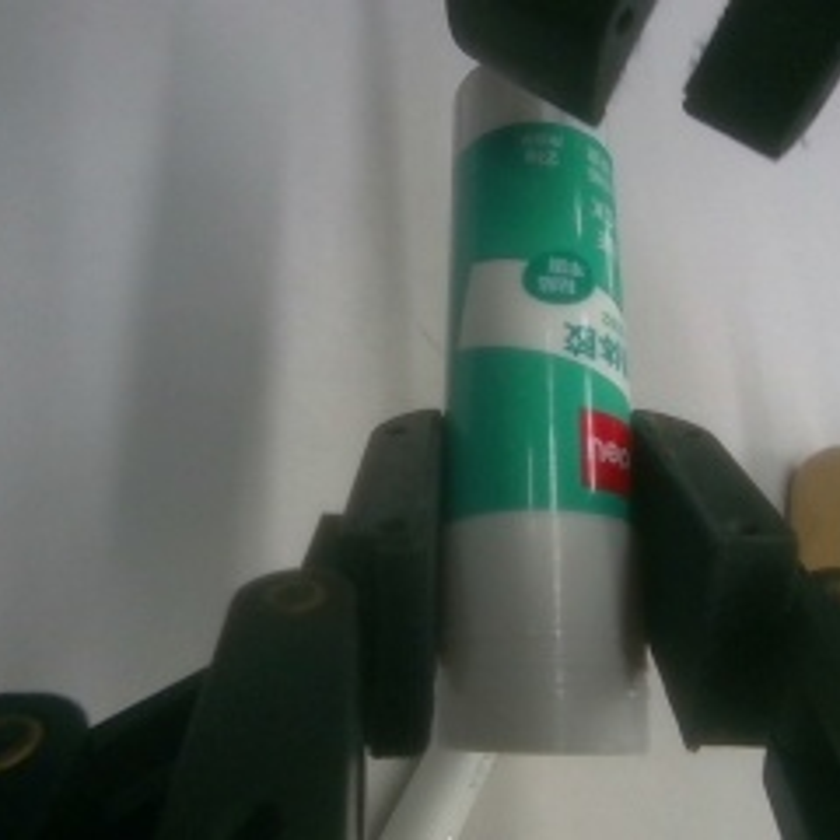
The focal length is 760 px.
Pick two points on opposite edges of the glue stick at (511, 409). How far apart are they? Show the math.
Actual span ≈ 2.0 cm
Edges: (449, 409), (628, 409)
Span in the image = 628 - 449 = 179 px
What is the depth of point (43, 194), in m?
0.125
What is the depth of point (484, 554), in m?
0.077
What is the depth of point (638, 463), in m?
0.086
